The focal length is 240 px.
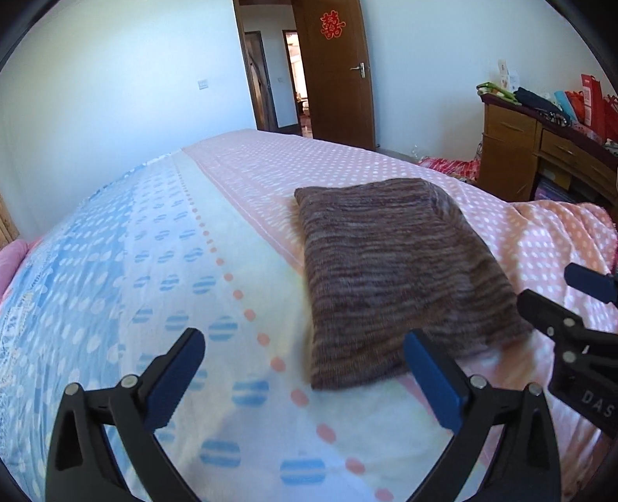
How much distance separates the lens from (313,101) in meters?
2.407

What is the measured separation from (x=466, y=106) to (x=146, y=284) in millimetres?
1996

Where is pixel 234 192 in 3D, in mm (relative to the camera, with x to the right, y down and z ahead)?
(-146, -118, 450)

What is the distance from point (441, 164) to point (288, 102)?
3.187m

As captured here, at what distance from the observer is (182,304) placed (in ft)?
0.764

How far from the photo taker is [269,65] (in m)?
3.062

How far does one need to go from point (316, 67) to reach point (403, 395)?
9.392 feet

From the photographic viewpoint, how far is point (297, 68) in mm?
3383

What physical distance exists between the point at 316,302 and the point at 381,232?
0.101m

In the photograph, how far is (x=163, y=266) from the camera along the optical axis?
29.2 cm

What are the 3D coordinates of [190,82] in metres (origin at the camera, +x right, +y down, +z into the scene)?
(-1.030, -1.527, 1.549)

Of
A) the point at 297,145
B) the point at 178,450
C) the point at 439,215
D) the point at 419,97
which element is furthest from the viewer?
the point at 419,97

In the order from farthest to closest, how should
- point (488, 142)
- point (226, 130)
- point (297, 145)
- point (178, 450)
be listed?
point (226, 130)
point (488, 142)
point (297, 145)
point (178, 450)

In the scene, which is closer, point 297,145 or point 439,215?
point 439,215

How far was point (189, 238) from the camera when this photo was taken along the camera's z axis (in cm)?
33.9

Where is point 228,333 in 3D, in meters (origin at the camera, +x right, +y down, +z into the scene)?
(-0.073, 0.074, 0.198)

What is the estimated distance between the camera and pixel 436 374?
0.072m

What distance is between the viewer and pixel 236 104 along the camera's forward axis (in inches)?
74.71

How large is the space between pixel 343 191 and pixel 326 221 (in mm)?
70

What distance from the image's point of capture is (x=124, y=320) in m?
0.217

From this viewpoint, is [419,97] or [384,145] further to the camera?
[384,145]

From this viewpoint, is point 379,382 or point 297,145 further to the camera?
point 297,145

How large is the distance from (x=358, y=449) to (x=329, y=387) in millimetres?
51
